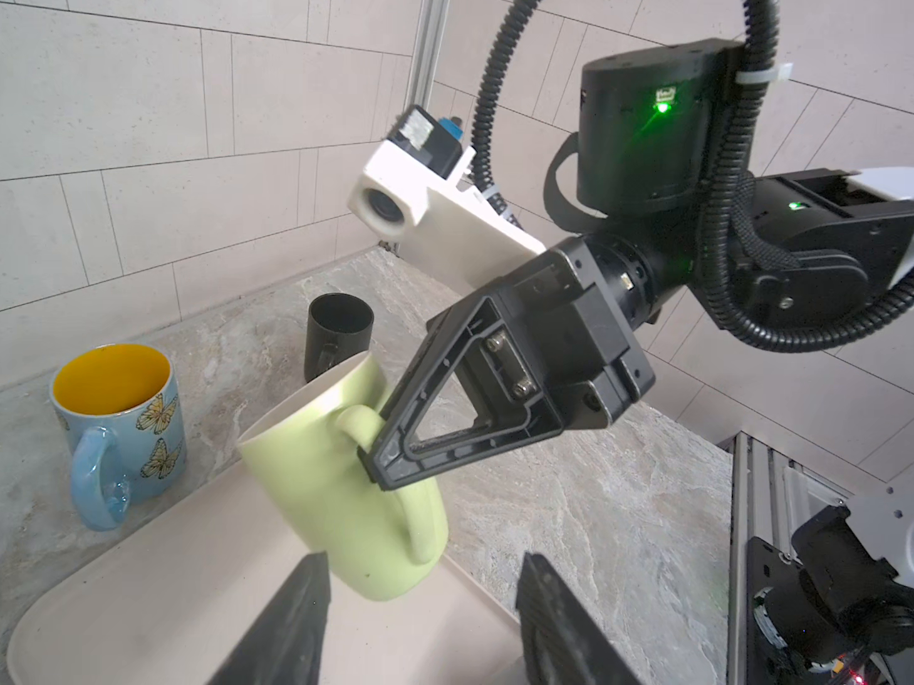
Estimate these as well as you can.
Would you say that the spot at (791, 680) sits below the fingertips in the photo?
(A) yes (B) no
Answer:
(A)
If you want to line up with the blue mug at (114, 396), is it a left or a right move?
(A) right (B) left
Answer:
(B)
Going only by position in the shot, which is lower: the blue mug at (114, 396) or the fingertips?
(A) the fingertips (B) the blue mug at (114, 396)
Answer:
(A)
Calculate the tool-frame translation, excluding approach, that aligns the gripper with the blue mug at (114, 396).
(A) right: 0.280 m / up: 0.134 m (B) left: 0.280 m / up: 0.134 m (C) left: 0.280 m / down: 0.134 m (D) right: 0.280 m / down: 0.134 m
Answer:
(C)
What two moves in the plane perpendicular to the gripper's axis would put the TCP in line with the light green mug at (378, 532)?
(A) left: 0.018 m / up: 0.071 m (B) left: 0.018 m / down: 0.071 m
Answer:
(B)
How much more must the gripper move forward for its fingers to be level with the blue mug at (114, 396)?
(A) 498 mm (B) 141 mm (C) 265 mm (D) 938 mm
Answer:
(C)
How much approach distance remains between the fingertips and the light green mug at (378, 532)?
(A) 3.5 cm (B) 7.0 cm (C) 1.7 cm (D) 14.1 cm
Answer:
(B)
